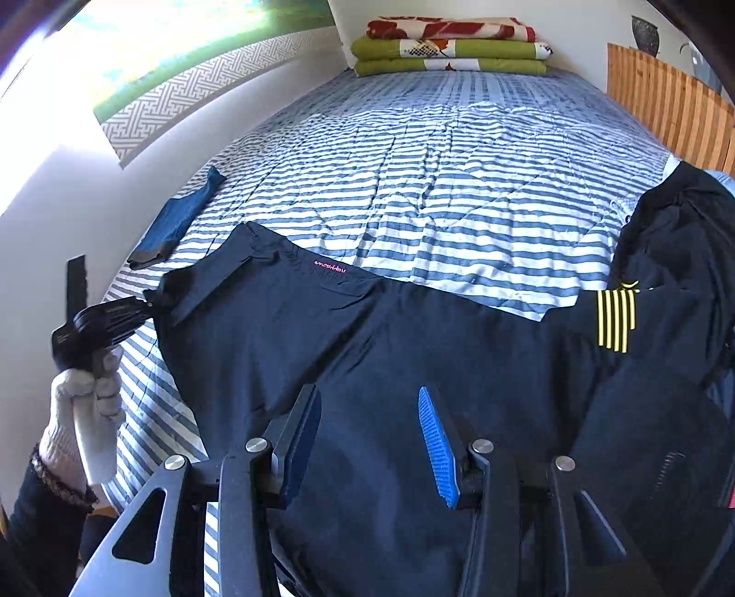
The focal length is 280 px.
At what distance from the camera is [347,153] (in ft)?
1.570

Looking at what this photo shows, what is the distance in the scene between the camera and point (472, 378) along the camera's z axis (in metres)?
0.190

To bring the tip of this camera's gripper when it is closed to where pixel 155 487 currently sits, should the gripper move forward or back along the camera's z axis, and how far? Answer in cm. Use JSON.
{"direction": "back", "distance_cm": 8.0}

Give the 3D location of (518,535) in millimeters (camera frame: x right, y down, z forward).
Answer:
(32, 46, 40)

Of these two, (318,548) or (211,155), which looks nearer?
(318,548)

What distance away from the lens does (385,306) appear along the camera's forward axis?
246 mm

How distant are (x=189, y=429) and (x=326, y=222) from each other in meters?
0.305

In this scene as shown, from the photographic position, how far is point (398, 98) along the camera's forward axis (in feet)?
2.181

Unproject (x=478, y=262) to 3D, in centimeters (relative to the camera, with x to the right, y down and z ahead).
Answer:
(10.8, -5.6, 26.4)

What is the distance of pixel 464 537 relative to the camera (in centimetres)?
13.6

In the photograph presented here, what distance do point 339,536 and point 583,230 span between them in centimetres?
37.4

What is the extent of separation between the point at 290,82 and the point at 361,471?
1459mm

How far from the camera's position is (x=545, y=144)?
365 millimetres

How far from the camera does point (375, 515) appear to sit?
0.160 metres

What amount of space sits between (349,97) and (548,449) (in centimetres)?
110.9

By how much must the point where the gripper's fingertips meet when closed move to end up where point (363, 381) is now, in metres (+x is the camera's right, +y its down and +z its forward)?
(-0.006, 0.012, 0.088)

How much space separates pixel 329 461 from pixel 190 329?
244 mm

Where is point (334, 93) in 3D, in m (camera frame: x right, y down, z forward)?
(-0.145, -0.926, 0.888)

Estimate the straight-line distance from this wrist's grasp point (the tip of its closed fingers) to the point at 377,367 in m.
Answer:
0.091

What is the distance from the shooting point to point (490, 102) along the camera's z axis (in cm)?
52.6

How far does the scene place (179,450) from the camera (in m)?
0.228

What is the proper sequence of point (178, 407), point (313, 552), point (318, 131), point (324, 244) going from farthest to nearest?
1. point (318, 131)
2. point (324, 244)
3. point (178, 407)
4. point (313, 552)

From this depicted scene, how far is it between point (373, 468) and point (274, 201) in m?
0.435

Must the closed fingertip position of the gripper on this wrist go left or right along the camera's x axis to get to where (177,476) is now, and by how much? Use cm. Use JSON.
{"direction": "left", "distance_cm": 5.3}

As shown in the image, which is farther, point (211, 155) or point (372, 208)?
point (211, 155)

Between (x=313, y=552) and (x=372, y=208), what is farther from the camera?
(x=372, y=208)

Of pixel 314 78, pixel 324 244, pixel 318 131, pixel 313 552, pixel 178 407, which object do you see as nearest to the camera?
pixel 313 552
